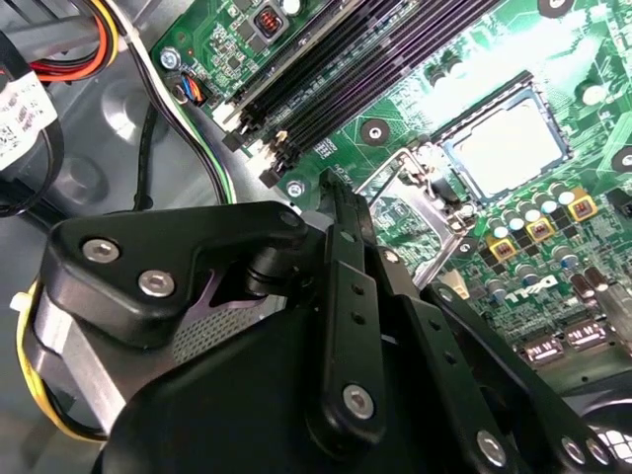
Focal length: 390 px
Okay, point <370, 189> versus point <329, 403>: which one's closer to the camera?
point <329, 403>
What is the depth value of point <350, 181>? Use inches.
approx. 7.0 inches
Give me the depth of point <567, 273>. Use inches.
approx. 7.9 inches
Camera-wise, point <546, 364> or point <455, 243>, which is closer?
point <455, 243>
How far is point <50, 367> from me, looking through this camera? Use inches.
approx. 3.2 inches
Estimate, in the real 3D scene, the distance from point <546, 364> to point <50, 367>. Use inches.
approx. 9.7 inches
